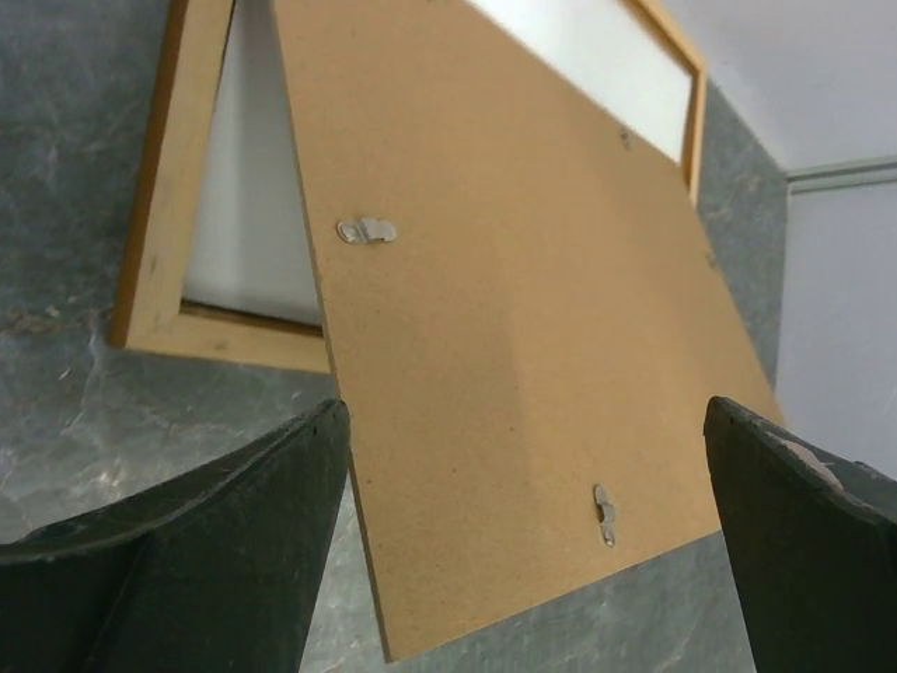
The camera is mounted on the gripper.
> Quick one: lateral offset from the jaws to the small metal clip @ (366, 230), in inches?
2.0 in left
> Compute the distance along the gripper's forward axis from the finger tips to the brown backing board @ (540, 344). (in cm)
7.5 cm
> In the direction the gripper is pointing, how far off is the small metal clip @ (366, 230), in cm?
6.7 cm
